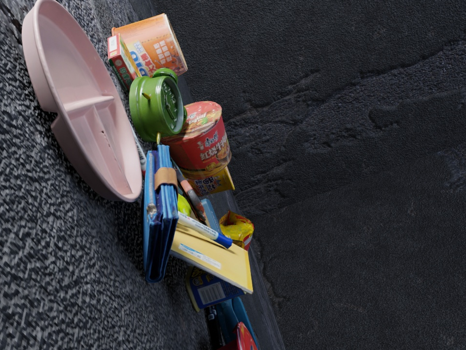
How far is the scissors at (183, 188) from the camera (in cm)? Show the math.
Edge pixels: (157, 142), (207, 224)
Real size parallel to the image plane ≈ 17.4 cm
Size in the image = sqrt((207 - 157)^2 + (224 - 142)^2) = 96 px
Focal length ≈ 450 px
Distance = focal length * real size / size in the image = 450 * 17.4 / 96 = 81.6 cm
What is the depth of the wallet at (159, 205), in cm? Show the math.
Edge pixels: (160, 144), (160, 281)
Real size parallel to the image plane ≈ 15.9 cm
Size in the image = 281 - 144 = 137 px
Distance = focal length * real size / size in the image = 450 * 15.9 / 137 = 52.2 cm
